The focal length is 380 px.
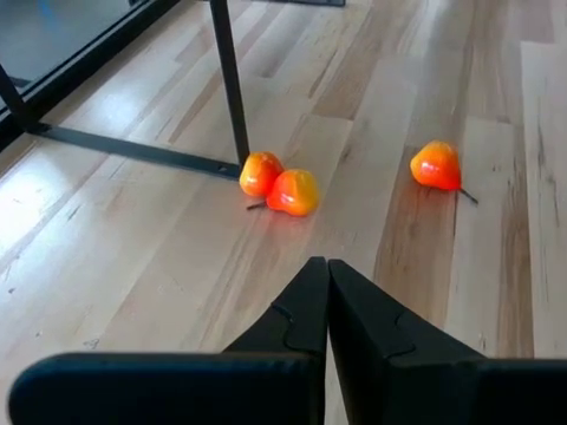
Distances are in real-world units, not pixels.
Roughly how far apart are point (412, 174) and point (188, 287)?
174 mm

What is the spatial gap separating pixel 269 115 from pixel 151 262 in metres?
0.163

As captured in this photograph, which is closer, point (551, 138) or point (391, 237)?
point (391, 237)

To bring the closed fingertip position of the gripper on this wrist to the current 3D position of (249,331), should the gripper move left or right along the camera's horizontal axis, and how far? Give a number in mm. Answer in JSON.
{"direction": "left", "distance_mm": 18}

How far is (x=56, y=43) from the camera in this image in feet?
7.260

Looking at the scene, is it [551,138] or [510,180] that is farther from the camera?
[551,138]

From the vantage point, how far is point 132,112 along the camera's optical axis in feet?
1.144

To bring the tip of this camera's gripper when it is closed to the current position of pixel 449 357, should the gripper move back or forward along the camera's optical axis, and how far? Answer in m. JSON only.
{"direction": "back", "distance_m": 0.053}

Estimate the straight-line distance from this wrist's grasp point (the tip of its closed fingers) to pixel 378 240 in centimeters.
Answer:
14.1

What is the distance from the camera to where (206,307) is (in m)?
0.220

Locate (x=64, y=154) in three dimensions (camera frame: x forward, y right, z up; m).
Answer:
(0.316, -0.180, 0.048)

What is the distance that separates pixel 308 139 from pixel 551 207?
0.176 m

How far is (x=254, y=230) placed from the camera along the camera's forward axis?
253 millimetres

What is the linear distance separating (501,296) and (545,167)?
0.121 meters

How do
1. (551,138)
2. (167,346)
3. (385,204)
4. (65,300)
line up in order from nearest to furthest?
(167,346), (65,300), (385,204), (551,138)

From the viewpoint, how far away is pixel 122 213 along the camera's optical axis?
0.888ft

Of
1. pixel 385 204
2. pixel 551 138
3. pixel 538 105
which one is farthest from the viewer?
pixel 538 105

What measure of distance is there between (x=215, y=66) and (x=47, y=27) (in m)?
2.596

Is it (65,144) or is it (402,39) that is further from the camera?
(402,39)

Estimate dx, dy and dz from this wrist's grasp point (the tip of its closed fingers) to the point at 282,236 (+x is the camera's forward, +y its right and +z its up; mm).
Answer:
(139, -12, 4)

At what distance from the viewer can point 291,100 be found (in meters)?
0.344

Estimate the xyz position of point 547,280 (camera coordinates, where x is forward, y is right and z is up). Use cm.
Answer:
(21.5, 15.2, -3.9)

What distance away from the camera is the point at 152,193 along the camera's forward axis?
0.924ft

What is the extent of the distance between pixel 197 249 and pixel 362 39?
297 mm

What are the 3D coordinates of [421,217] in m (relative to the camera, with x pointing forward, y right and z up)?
(0.251, 0.091, -0.003)

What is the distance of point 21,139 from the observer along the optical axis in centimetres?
33.1

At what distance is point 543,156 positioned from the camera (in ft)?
0.914
